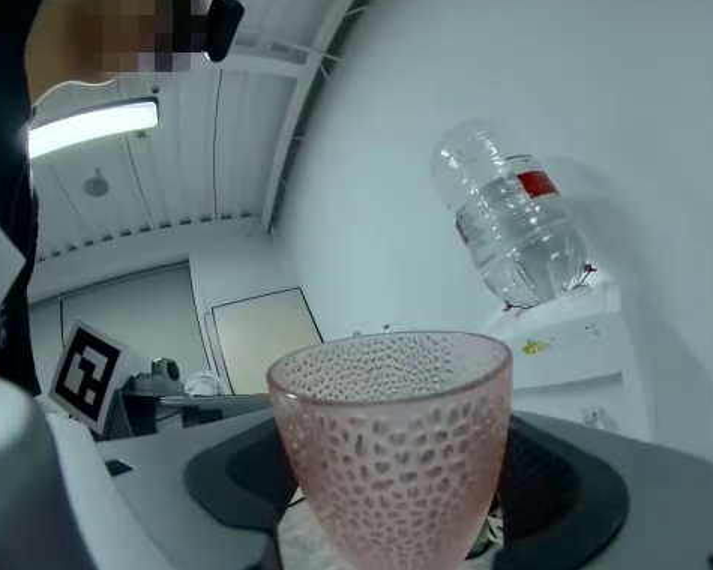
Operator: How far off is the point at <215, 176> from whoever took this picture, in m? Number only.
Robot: 1.91
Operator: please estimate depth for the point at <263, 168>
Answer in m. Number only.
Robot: 2.08
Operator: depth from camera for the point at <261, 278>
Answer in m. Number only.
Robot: 2.30
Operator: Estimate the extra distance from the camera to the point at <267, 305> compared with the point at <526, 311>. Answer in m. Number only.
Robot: 1.73
